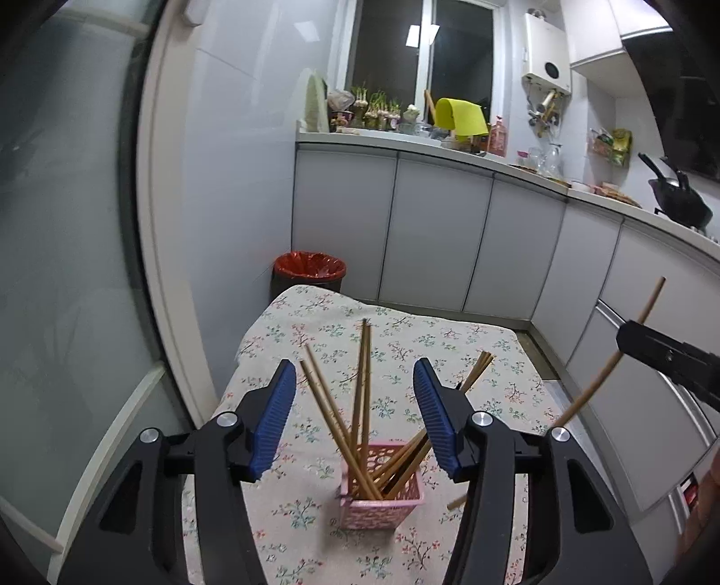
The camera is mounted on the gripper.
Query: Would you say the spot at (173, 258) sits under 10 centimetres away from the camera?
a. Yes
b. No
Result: b
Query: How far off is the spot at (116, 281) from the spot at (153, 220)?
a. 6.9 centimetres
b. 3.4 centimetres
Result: a
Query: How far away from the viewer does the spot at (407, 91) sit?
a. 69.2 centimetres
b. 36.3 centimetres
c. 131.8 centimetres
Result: c
